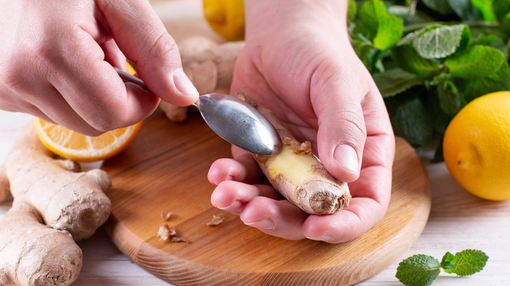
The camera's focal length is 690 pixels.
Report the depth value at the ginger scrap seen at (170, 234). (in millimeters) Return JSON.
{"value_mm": 404}
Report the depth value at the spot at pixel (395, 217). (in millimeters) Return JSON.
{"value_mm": 414}
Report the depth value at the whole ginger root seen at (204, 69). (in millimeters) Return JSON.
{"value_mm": 517}
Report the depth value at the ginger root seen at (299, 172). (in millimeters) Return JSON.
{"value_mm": 369}
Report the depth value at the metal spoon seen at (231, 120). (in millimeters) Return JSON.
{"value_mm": 399}
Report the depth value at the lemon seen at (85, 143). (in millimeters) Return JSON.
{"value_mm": 463}
